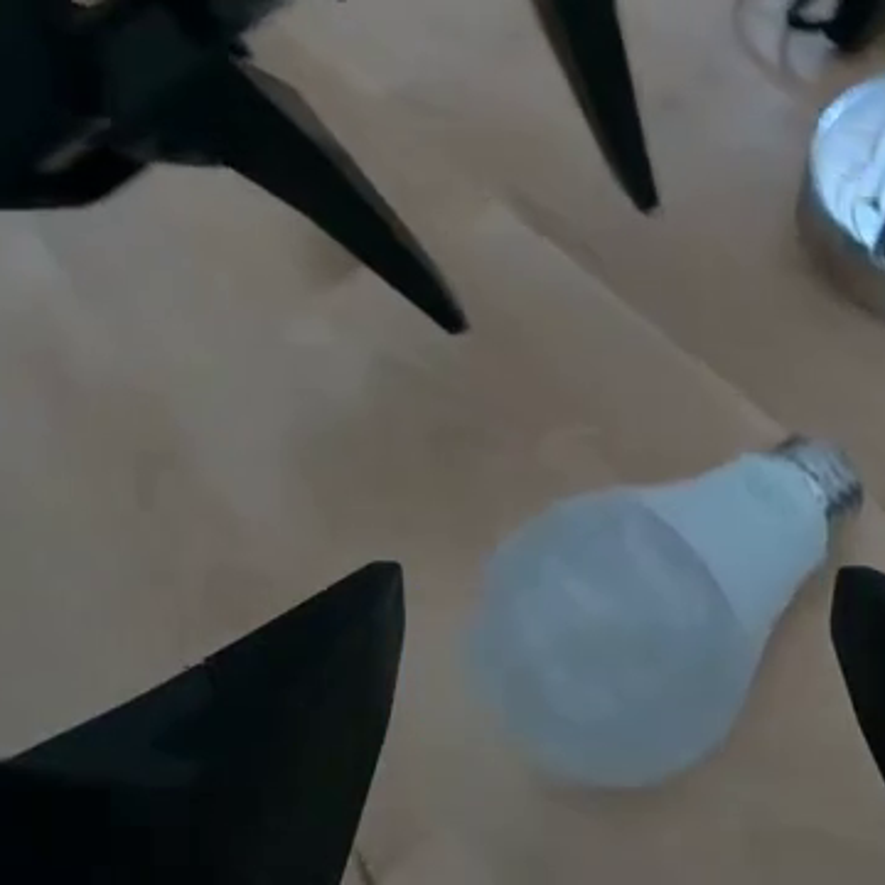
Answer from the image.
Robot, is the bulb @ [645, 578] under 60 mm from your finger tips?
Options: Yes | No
Yes

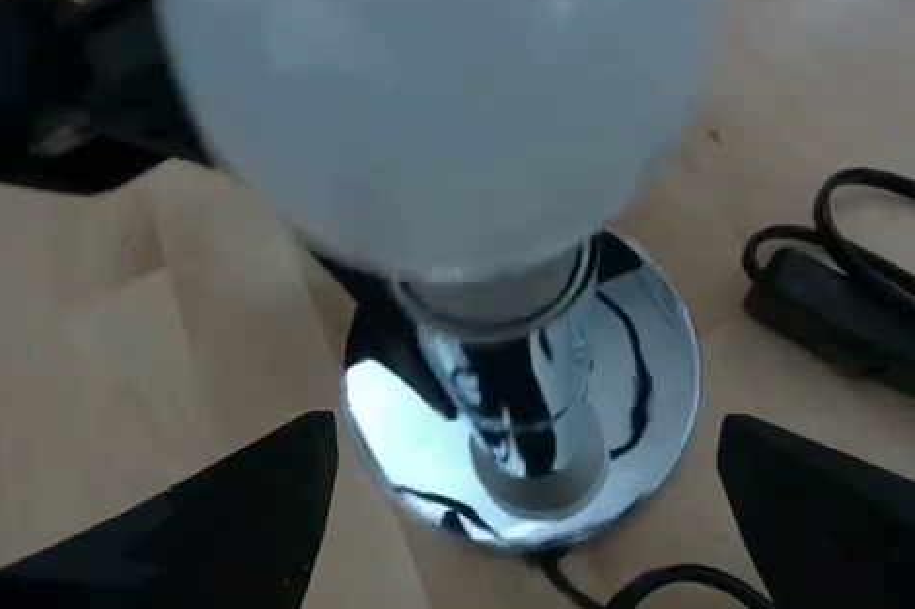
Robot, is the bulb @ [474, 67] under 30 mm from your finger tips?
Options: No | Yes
No

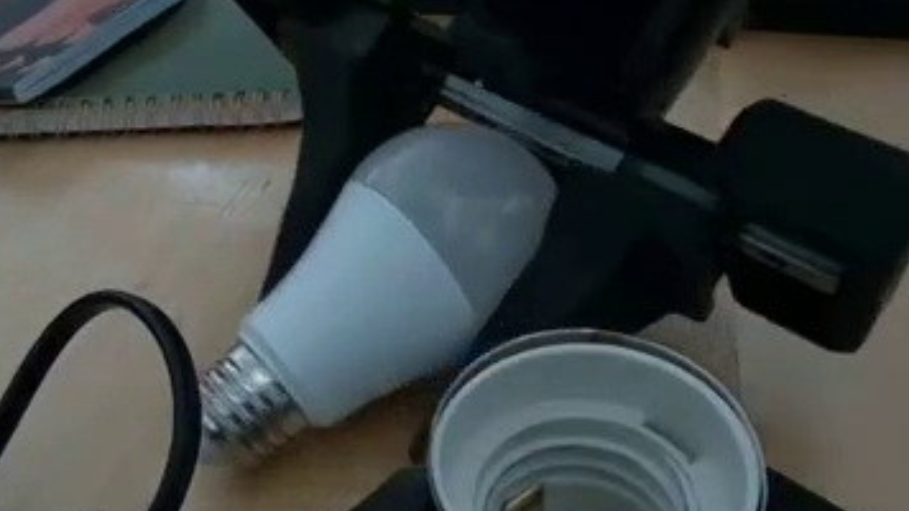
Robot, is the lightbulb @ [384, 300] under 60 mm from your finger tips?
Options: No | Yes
No

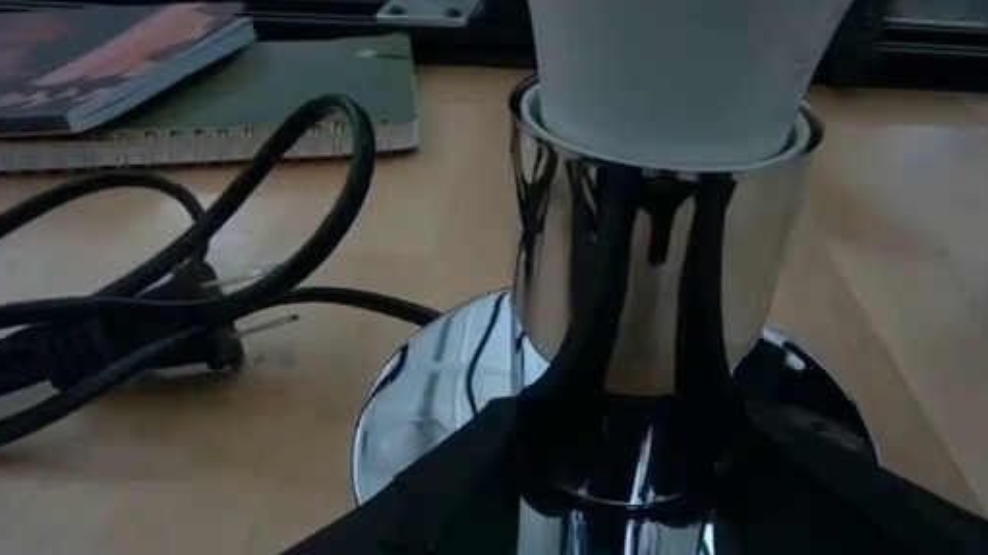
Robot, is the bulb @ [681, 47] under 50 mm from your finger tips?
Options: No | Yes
No

